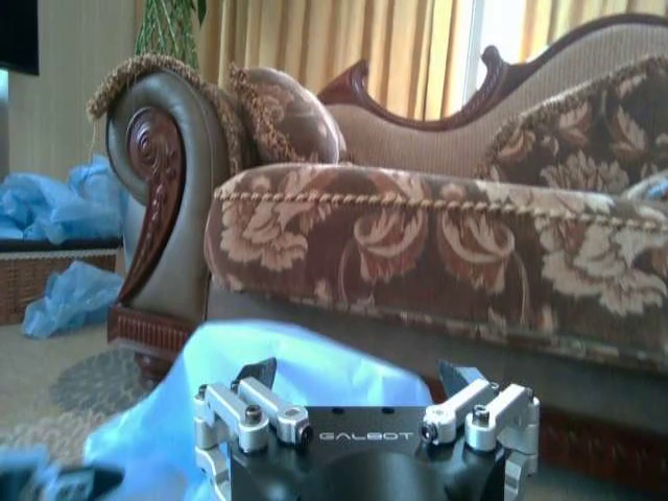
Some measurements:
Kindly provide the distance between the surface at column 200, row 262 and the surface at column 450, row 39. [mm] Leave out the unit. 1846
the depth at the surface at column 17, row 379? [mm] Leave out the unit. 848
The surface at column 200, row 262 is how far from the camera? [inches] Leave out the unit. 31.3
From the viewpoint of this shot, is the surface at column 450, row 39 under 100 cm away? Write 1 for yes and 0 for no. 0
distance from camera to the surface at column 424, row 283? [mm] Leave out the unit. 615
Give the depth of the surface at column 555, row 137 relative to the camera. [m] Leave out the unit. 1.141
